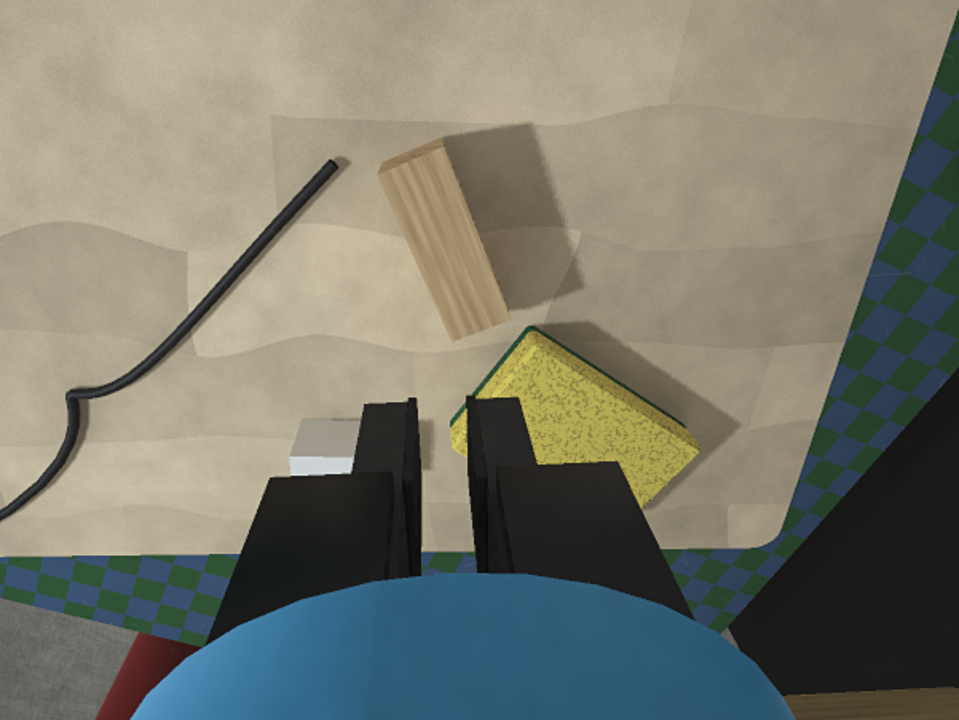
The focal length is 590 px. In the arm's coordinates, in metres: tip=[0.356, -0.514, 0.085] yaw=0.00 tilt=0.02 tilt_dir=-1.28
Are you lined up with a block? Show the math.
Block: at (444, 238)
Spot straight below the gripper: (433, 245)
Gap right in the image ≈ 0.005 m
Gap up in the image ≈ 0.003 m
Image right, in the arm's axes = (cos(yaw), sin(yaw)) = (cos(0.00), sin(0.00)) = (1.000, 0.000)
Image up, in the arm's axes = (-sin(yaw), cos(yaw)) = (0.000, 1.000)
Move = gap right × image right + gap up × image up = 0.005 × (1.000, 0.000) + 0.003 × (0.000, 1.000) = (0.005, 0.003) m
Target = tip + move = (0.356, -0.514) + (0.005, 0.003) = (0.361, -0.511) m
Length of the move = √(0.005² + 0.003²) = 0.006 m
Lined up (within 0.02 m)? 0.006 < 0.02, so yes
